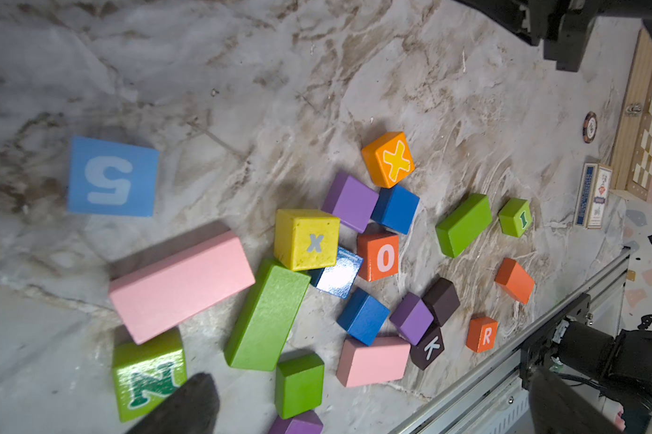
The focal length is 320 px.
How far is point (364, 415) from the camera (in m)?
0.273
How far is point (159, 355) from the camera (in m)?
0.157
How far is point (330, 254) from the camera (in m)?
0.192
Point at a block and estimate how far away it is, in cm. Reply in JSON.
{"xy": [182, 285], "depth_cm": 16.1}
